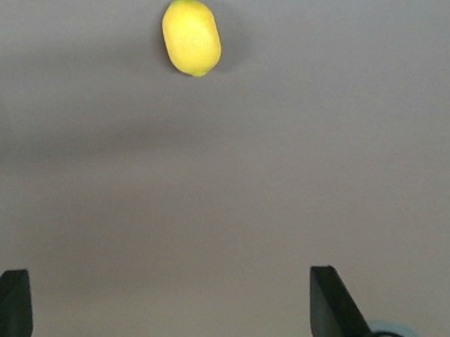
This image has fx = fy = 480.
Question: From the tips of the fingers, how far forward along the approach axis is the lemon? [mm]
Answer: 352 mm.

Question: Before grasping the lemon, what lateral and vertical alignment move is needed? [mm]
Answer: 4 mm to the right and 81 mm up, roughly.

